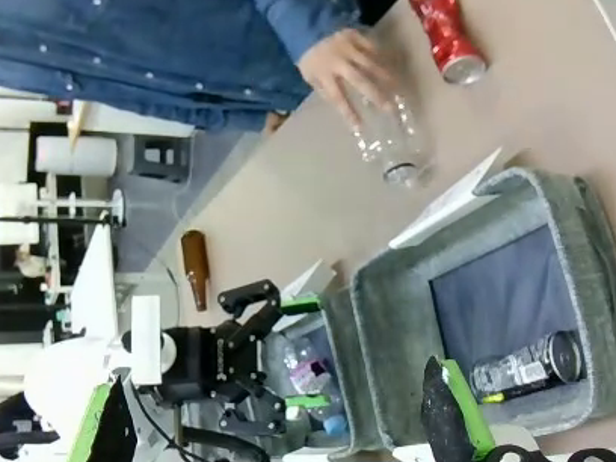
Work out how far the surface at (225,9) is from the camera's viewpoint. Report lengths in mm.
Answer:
800
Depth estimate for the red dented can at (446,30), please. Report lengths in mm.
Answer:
590
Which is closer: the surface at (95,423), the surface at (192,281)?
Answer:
surface at (95,423)
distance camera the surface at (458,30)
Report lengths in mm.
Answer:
590
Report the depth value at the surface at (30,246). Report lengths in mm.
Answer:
5423
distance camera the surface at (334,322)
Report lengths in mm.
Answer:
688
